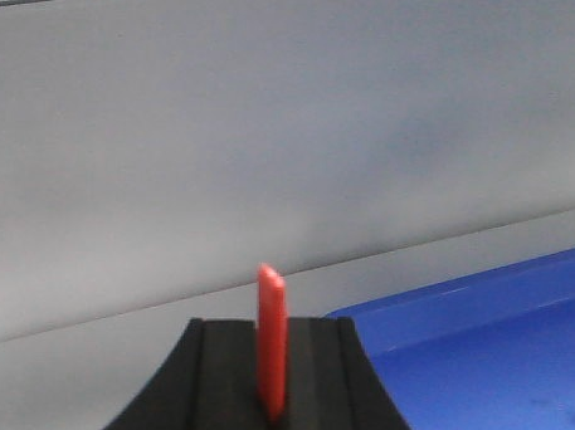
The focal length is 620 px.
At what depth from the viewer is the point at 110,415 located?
1.372ft

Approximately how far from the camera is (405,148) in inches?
23.11

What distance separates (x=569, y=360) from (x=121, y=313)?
14.00 inches

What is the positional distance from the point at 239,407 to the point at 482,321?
1.313 feet

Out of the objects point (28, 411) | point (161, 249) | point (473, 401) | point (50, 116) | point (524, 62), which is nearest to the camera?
point (473, 401)

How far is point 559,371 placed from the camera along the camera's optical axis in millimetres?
401

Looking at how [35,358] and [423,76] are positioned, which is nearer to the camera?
[35,358]

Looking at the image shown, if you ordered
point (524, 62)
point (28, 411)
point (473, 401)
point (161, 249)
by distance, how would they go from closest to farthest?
point (473, 401) < point (28, 411) < point (161, 249) < point (524, 62)

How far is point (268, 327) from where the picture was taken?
3.50 inches

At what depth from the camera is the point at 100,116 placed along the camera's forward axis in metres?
0.49

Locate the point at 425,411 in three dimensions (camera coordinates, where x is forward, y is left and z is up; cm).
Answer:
(37.8, -8.3, -11.8)

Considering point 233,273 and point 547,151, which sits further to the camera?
point 547,151

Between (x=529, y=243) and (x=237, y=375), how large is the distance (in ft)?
1.79

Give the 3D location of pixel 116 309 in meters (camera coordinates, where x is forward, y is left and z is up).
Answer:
(0.546, 0.151, -0.084)

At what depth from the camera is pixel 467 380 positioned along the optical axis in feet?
1.32

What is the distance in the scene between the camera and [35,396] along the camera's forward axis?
440 millimetres

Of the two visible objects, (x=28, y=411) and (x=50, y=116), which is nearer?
(x=28, y=411)

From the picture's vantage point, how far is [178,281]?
1.824ft

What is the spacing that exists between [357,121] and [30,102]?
276mm

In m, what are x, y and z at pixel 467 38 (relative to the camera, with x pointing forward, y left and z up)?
(0.573, -0.165, 0.162)

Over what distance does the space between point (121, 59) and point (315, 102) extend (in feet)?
0.55

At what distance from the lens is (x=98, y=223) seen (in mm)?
518

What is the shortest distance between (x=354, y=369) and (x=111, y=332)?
1.468 ft
